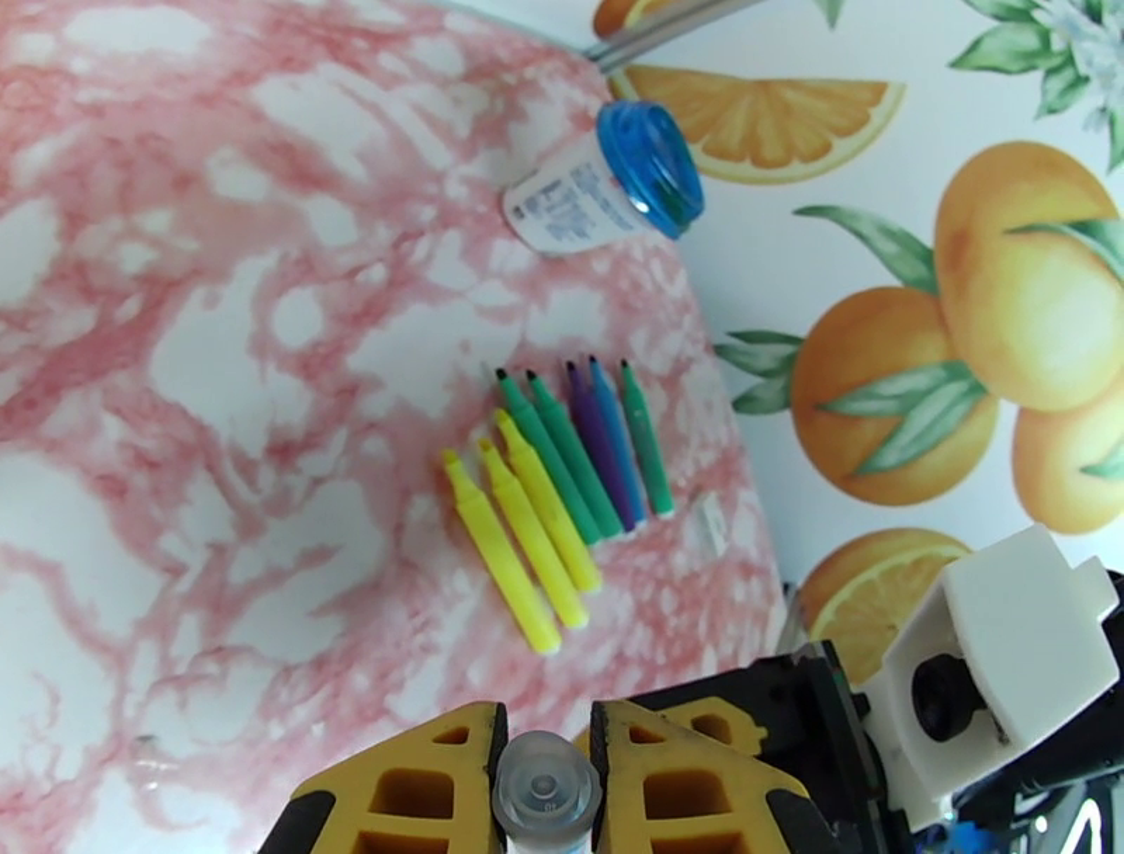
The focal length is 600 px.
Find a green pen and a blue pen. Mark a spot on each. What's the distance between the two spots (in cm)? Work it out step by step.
Green pen: pixel (552, 413), depth ≈ 35.0 cm
Blue pen: pixel (606, 402), depth ≈ 40.1 cm
Offset across the image ≈ 3.7 cm
Depth offset = 40.1 − 35.0 = 5.1 cm
Distance = √(offset across the image² + depth offset²) = √(3.7² + 5.1²) = 6.3 cm
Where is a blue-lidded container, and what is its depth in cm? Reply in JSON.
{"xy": [625, 181], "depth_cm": 31.3}
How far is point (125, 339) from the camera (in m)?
0.170
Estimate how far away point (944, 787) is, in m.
0.081
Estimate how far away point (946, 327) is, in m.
0.542
